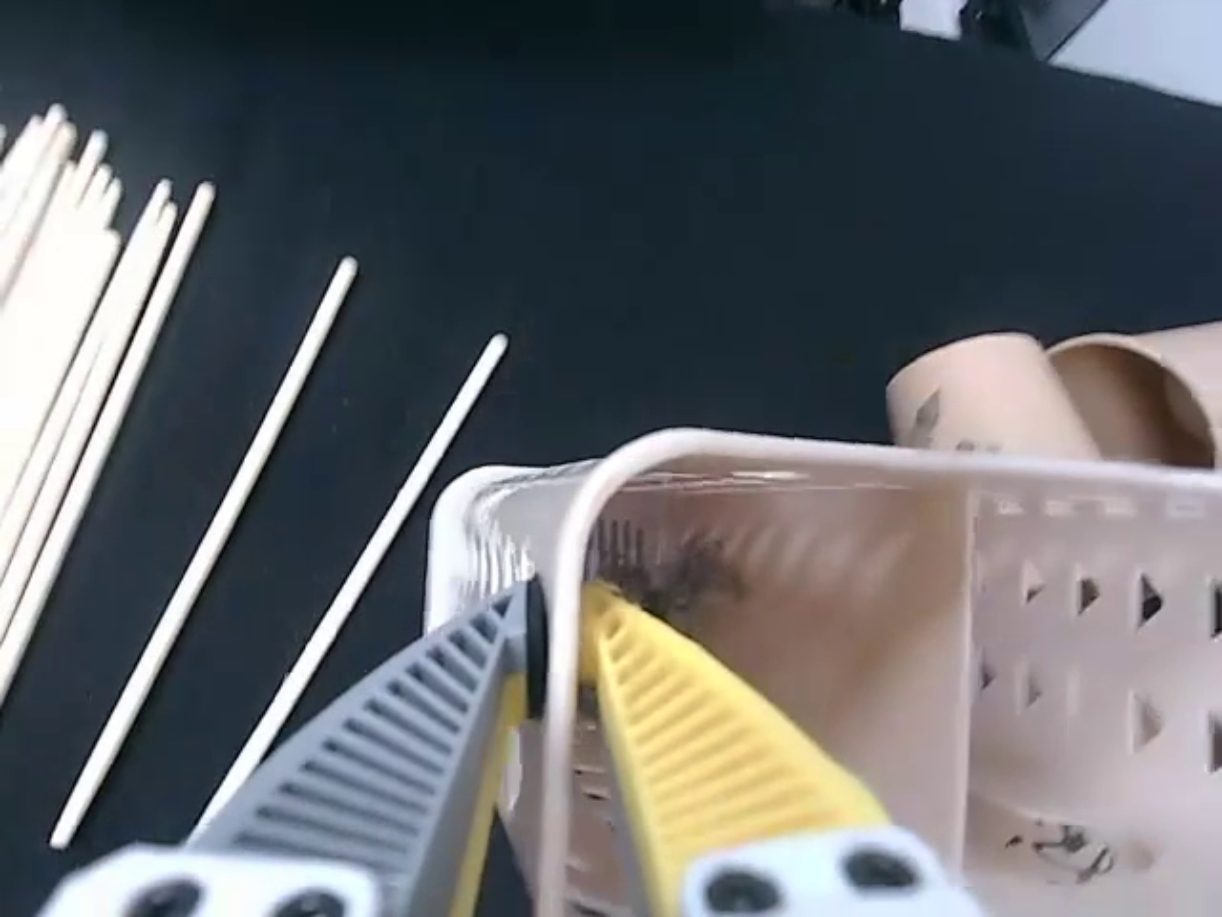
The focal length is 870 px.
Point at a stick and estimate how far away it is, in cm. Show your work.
Position in the image: (210, 549)
Endpoints: (56, 847), (354, 263)
Size in the image = √((354 - 56)² + (847 - 263)²) = 656 px
True size ≈ 18.9 cm
Distance from the camera = focal length × true size / size in the image = 870 × 18.9 / 656 = 25.1 cm
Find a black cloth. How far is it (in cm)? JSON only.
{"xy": [715, 224], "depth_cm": 32.9}
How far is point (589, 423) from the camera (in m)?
0.294
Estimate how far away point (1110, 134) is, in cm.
38.1
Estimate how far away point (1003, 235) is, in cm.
35.3
